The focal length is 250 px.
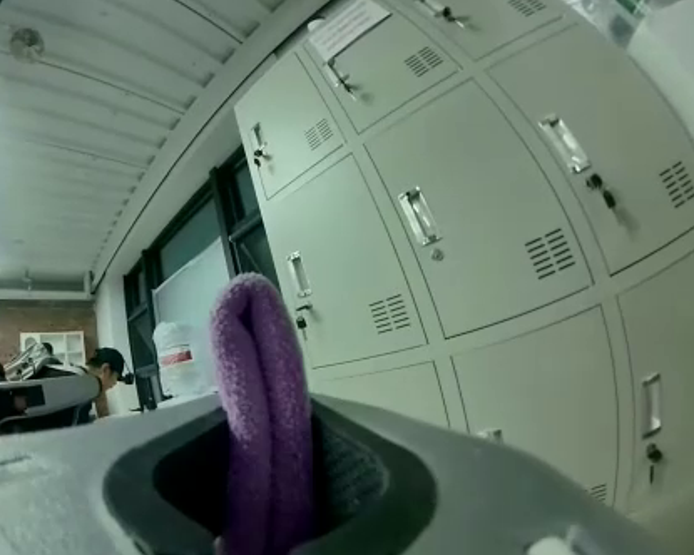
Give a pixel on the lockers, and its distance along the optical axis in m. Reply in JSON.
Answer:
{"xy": [477, 238], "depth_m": 0.433}

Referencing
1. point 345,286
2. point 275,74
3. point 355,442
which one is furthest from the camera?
point 275,74

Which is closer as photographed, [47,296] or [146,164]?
[146,164]

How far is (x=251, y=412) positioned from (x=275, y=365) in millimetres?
17

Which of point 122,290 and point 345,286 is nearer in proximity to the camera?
point 345,286

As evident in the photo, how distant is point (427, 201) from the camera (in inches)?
18.50

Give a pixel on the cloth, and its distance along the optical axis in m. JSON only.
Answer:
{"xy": [265, 453], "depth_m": 0.070}

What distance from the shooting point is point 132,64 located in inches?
36.89

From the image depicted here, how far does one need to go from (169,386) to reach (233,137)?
6.106 ft

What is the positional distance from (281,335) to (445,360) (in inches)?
17.19

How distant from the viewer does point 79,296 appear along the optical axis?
2764mm

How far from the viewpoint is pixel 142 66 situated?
0.99 m

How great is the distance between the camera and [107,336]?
269.2cm

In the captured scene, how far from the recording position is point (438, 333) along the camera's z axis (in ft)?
1.50

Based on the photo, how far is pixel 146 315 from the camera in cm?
263.2

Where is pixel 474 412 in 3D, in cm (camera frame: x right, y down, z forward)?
(23.2, 23.3, 42.1)

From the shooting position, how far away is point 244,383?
7.2 cm

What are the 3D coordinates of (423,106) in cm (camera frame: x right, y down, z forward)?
(17.3, -34.1, 46.5)

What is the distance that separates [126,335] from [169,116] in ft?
10.66
